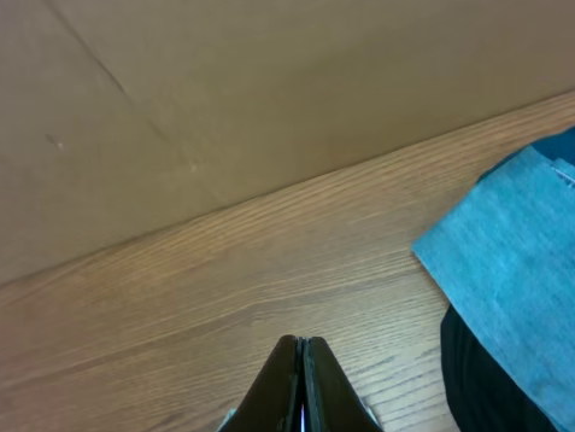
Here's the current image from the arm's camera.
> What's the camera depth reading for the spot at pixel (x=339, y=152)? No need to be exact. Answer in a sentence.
I'd say 524 millimetres.
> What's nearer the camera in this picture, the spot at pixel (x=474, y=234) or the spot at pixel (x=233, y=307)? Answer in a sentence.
I'd say the spot at pixel (x=474, y=234).
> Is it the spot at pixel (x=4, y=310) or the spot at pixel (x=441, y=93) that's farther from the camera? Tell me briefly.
Probably the spot at pixel (x=4, y=310).
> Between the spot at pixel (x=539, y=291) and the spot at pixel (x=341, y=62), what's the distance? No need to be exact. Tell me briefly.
About 303 millimetres.
